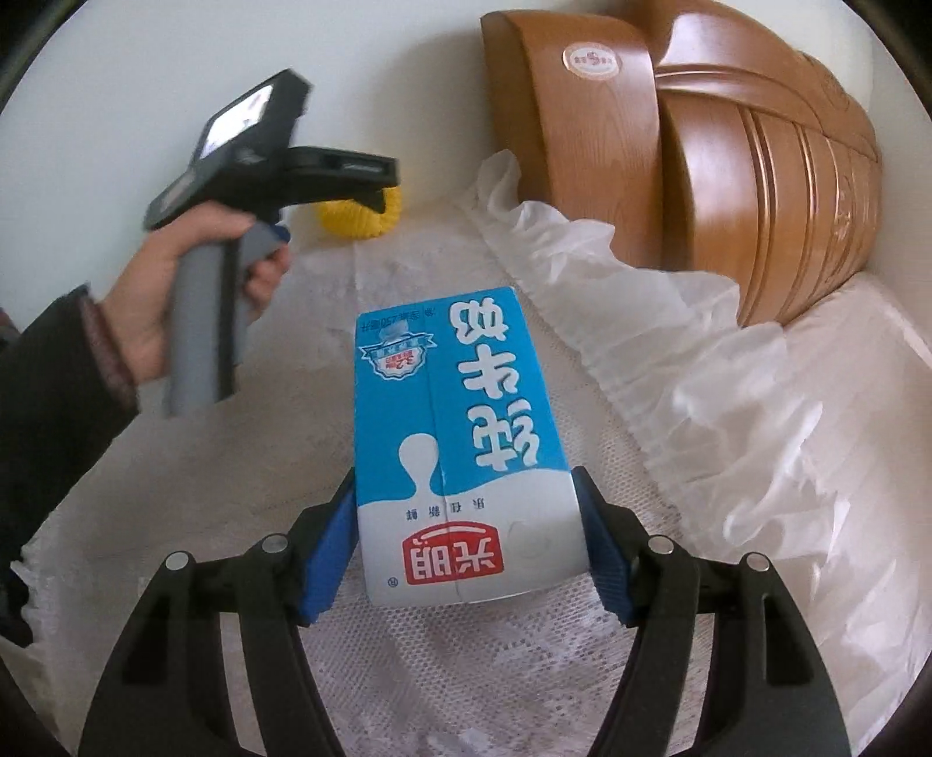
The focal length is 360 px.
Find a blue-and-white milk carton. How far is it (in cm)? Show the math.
Location: (461, 449)
Edge pixels: (355, 469), (558, 433)
Size in pixels = sqrt((558 - 355)^2 + (469 - 433)^2) = 206 px
Physical size: about 6.0 cm
Distance from the camera = focal length * physical size / size in pixels = 360 * 6.0 / 206 = 10.5 cm
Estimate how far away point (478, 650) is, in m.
0.10
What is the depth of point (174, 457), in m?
0.18
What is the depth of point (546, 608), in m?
0.11
